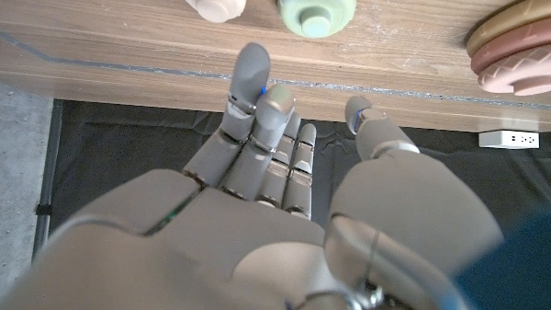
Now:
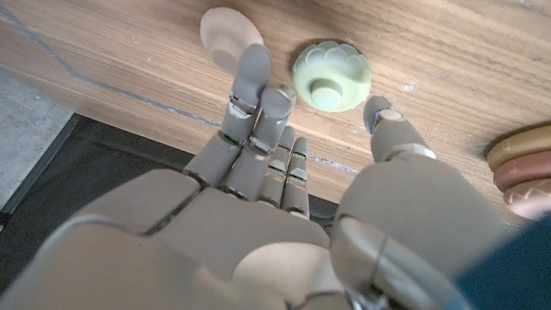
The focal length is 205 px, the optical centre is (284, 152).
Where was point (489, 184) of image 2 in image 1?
[469, 69]
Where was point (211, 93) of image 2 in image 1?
[198, 44]
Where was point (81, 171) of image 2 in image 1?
[90, 153]
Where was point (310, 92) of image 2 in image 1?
[300, 23]
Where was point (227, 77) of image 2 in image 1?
[211, 24]
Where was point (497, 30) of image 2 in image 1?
out of view
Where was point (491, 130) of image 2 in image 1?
[470, 18]
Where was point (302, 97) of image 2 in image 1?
[291, 29]
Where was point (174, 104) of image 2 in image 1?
[161, 65]
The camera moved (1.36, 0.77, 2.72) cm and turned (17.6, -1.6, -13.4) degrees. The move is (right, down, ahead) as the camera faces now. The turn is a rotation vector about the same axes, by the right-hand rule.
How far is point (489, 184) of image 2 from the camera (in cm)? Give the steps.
In image 1: (469, 69)
Lens distortion: small, but non-square pixels can throw off triangulation
Depth ≈ 25.6 cm
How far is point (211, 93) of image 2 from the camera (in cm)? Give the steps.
In image 1: (198, 44)
Lens distortion: small, but non-square pixels can throw off triangulation
Depth ≈ 25.8 cm
